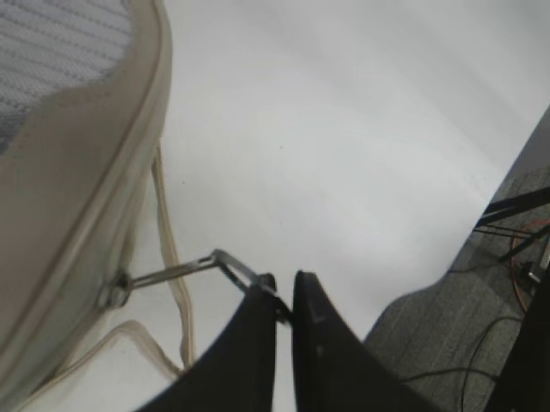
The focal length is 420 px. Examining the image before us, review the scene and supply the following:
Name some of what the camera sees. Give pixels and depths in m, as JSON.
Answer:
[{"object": "cream zipper", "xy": [115, 291], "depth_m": 0.260}]

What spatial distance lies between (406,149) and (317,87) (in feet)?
0.297

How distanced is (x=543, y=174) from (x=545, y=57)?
887mm

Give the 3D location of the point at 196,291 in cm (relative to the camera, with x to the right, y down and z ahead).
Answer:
(-5.1, 6.4, 27.4)

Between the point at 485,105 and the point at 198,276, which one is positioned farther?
the point at 485,105

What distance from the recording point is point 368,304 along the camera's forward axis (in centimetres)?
30.9

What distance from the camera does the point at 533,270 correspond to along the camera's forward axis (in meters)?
1.113

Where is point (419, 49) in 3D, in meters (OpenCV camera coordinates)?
(0.132, -0.131, 0.389)

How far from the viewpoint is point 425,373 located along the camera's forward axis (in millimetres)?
969

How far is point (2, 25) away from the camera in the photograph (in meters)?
0.271

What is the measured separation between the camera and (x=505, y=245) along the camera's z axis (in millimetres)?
1136

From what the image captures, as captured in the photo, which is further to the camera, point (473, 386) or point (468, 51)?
point (473, 386)

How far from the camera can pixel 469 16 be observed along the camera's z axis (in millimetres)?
421

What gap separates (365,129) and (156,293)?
206 mm

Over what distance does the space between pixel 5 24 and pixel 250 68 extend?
16.4cm

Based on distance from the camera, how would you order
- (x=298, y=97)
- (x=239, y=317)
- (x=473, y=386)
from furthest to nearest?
(x=473, y=386), (x=298, y=97), (x=239, y=317)

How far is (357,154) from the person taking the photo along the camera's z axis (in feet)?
1.114

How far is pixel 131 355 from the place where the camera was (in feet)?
0.827
